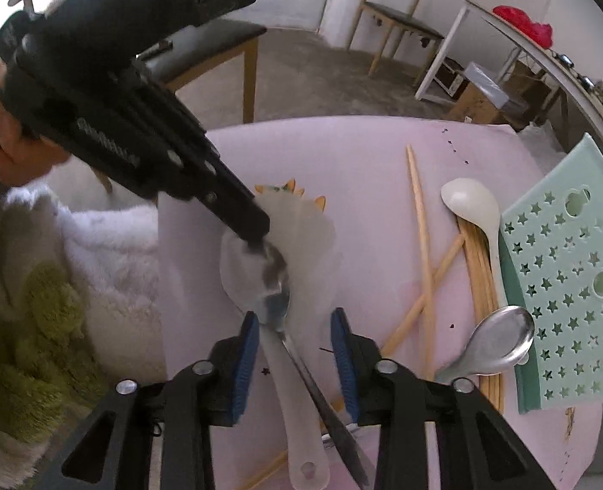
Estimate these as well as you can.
1. What's the z-distance of the frosted translucent plastic ladle at (295, 417) from the camera, in millimeters? Roughly is fine. Digits only.
115
2. Okay, how far behind the steel spoon at (271, 288) does point (345, 253) sit, in millimeters? Roughly is fine. Digits only.
28
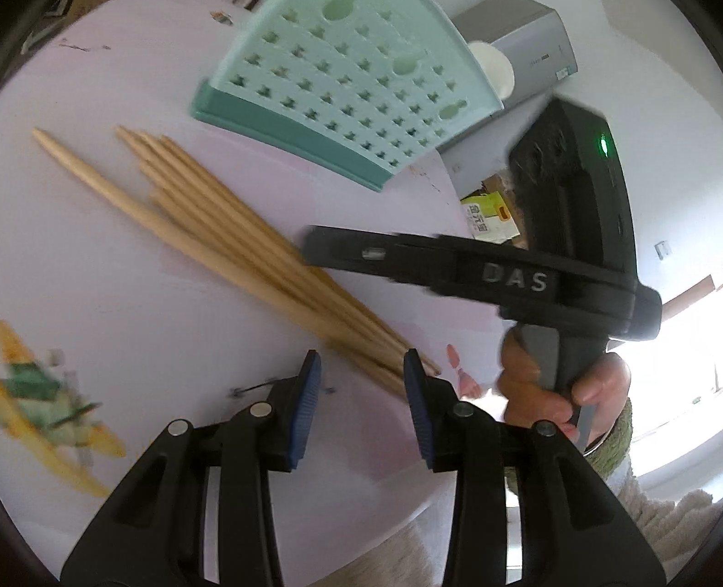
3. What's the z-distance of the white spoon at (491, 73) from the camera, in millimeters? Roughly is fine. Digits only.
136
4. Okay, how far behind point (587, 171) does point (234, 136) sit, in millimeters? Roughly is fine. Digits only.
58
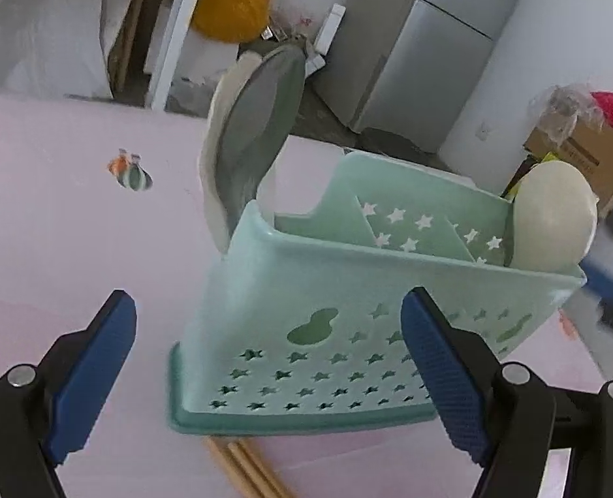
5. What's the z-distance of the pink table at (20, 233) from the camera, in millimeters? Roughly is fine. Digits only.
215
6. Okay, how far behind the mint green utensil caddy at (373, 312) does point (302, 119) sit, in millimeters? Roughly is fine. Digits only.
1618
